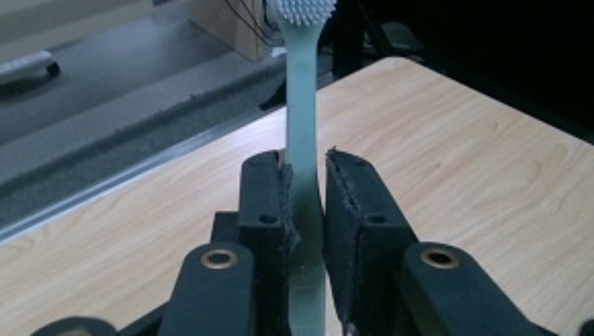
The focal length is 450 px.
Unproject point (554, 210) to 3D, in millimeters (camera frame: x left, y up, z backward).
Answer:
(-224, -37, -408)

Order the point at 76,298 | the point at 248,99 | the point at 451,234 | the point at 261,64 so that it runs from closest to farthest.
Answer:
1. the point at 76,298
2. the point at 451,234
3. the point at 248,99
4. the point at 261,64

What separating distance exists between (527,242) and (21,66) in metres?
1.904

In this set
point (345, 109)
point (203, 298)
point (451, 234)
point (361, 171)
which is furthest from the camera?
point (345, 109)

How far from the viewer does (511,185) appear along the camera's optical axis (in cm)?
43.2

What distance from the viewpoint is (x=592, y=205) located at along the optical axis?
410 millimetres

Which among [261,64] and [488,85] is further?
[261,64]

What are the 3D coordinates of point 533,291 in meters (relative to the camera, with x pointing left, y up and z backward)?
(-0.177, -0.093, -0.350)

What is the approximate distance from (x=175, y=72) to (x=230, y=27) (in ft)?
0.969

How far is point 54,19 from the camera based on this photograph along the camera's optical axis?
1261 millimetres

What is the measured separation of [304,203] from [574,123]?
4.023 ft

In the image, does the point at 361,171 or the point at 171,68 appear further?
the point at 171,68

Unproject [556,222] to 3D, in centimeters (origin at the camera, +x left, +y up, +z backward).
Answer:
(-22.0, -4.6, -39.8)

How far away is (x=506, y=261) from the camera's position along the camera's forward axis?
371mm

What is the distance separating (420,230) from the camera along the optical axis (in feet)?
1.299

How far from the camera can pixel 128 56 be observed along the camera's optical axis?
190.5 centimetres

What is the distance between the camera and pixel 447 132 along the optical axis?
19.37 inches

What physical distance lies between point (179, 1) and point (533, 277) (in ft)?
4.644

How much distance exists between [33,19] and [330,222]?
1.440 m

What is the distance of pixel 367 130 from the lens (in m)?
0.500

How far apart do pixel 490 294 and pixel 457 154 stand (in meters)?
0.423

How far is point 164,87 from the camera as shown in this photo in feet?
5.622

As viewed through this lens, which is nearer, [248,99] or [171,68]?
[248,99]
